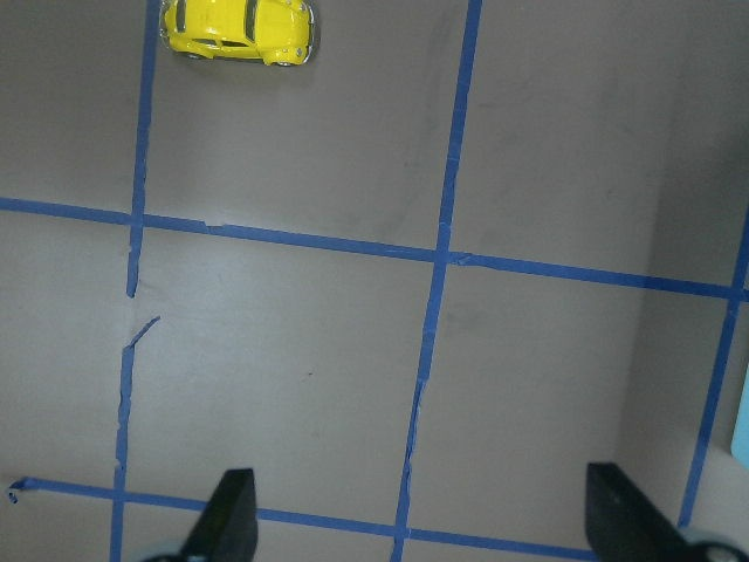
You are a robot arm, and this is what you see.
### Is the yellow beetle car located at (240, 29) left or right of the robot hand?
Left, as far as I can tell.

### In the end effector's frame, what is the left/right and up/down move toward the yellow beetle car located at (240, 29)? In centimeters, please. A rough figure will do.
Go 11 centimeters to the left and 22 centimeters up.

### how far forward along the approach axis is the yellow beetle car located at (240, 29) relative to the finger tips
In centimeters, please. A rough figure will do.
It's 25 centimeters.

